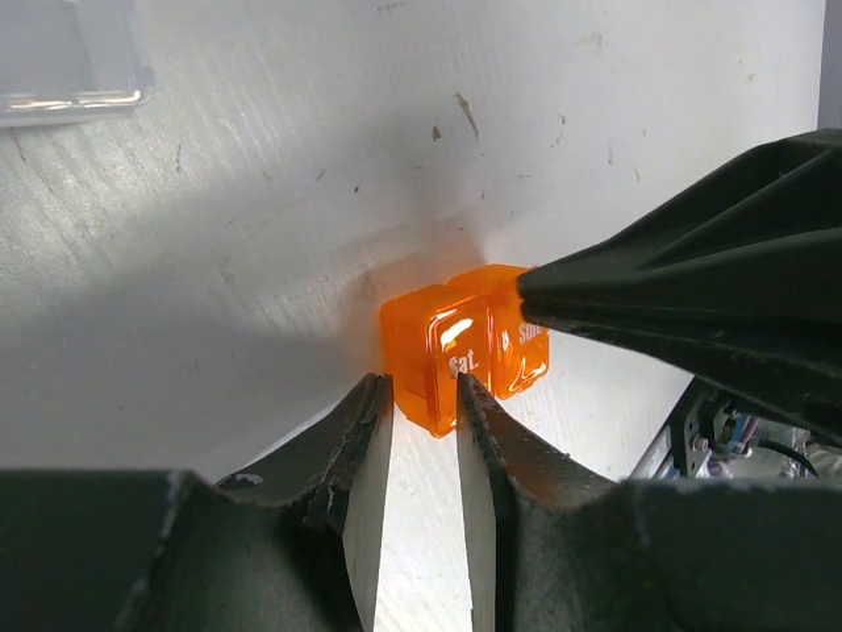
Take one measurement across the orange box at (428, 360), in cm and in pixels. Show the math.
Actual size ≈ 3.1 cm
Edge pixels: (385, 362), (489, 359)
Size in pixels = sqrt((489 - 385)^2 + (362 - 359)^2) = 104 px
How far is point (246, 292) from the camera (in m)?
0.126
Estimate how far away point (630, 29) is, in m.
0.230
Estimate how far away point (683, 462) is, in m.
0.369
